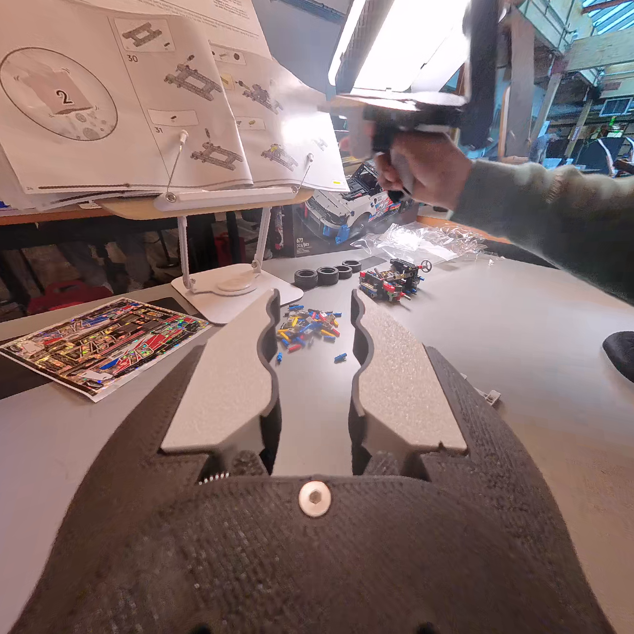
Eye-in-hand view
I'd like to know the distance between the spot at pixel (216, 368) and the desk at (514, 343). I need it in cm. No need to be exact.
40
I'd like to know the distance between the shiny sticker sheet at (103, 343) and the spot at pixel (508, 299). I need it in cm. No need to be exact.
62
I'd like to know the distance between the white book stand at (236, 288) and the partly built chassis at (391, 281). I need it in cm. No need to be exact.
27
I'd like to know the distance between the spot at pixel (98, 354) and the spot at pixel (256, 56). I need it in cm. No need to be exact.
47
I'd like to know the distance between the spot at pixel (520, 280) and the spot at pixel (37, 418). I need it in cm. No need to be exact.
74
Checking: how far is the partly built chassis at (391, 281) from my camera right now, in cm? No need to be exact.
46
